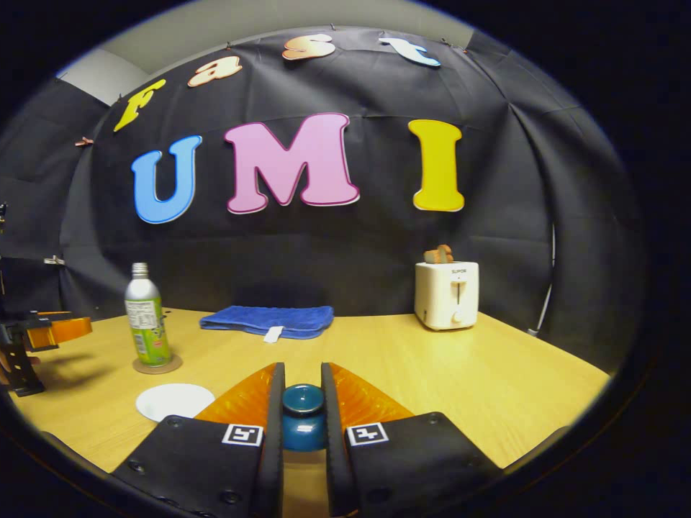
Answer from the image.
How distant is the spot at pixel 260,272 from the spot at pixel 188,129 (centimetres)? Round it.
63 cm.
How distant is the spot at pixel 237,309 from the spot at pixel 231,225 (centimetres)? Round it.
30 cm.
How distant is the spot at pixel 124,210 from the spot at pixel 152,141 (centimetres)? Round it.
34 cm.
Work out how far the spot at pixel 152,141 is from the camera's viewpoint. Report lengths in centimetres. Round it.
53 cm.
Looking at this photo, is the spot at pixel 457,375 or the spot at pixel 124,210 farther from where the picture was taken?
The spot at pixel 124,210.
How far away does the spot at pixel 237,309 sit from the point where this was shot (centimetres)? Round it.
67 cm.
